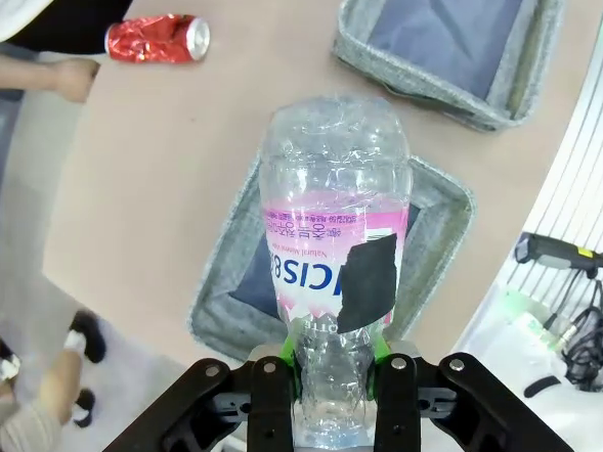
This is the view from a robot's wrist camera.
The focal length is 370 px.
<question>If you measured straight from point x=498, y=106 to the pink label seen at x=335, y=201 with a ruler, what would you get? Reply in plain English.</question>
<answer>The distance is about 379 millimetres.</answer>
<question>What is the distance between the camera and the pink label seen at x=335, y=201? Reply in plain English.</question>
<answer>Close to 100 millimetres.</answer>
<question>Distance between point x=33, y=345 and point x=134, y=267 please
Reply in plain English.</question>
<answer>About 1844 millimetres apart.</answer>
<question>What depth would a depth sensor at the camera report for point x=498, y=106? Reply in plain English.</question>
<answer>378 millimetres or so.</answer>
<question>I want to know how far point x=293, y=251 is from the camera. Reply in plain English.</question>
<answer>It's about 108 millimetres away.</answer>
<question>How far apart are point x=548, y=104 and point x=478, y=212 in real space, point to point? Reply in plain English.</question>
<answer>Roughly 174 millimetres.</answer>
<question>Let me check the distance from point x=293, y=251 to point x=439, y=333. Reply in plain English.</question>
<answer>Best guess: 414 millimetres.</answer>
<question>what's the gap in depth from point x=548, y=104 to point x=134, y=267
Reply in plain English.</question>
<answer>Point x=134, y=267 is farther by 91 millimetres.</answer>
